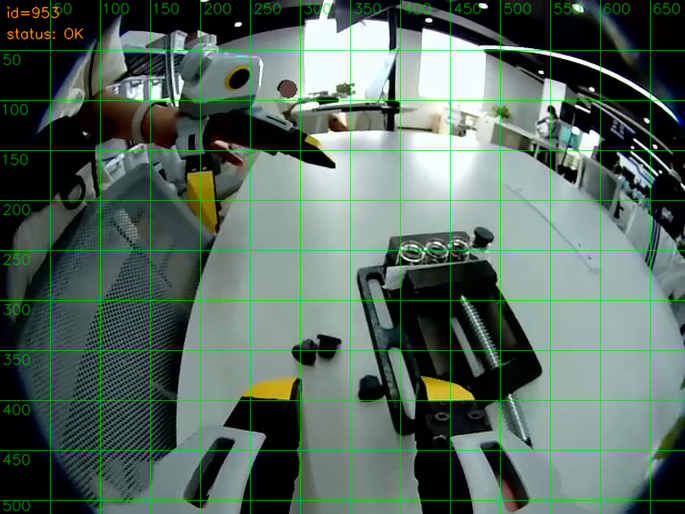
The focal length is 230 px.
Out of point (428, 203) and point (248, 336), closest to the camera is point (248, 336).
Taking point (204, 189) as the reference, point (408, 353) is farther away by 1.3 inches.
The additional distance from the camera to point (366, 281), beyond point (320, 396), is 2.7 inches.
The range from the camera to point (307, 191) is 13.9 inches.
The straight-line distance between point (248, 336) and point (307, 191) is 10.2 inches.
